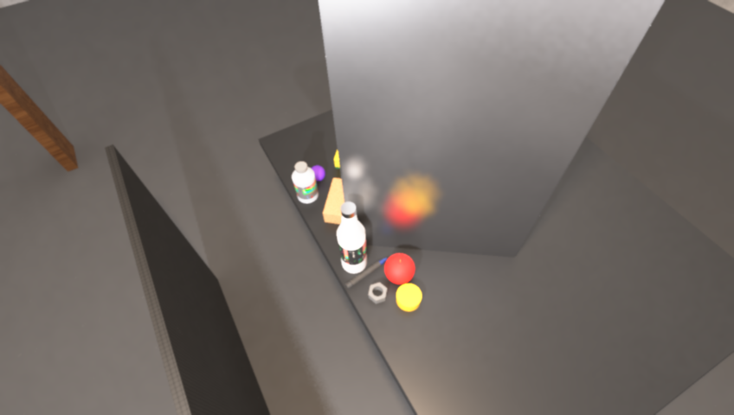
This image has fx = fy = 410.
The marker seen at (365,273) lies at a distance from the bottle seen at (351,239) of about 140mm.
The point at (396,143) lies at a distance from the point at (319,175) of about 437mm.
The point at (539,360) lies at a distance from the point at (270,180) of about 1459mm.
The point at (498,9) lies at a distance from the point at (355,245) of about 527mm.
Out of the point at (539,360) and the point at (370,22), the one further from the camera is the point at (539,360).
